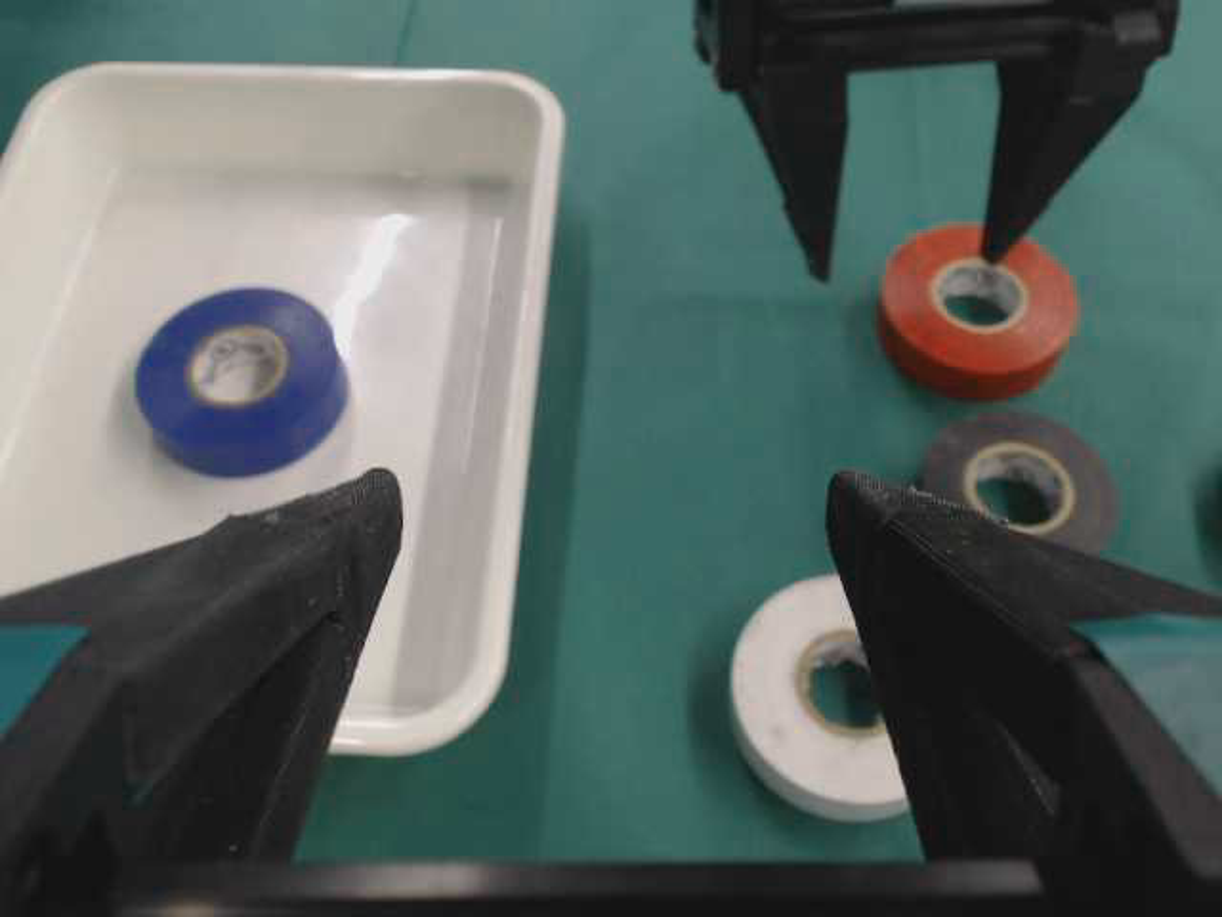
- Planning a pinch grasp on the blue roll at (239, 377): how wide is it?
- approximately 0.073 meters
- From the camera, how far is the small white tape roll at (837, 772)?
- approximately 0.371 meters
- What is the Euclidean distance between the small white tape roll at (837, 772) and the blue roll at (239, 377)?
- approximately 0.264 meters
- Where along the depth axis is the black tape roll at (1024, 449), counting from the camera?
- approximately 0.434 meters
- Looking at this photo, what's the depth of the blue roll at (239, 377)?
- approximately 0.467 meters
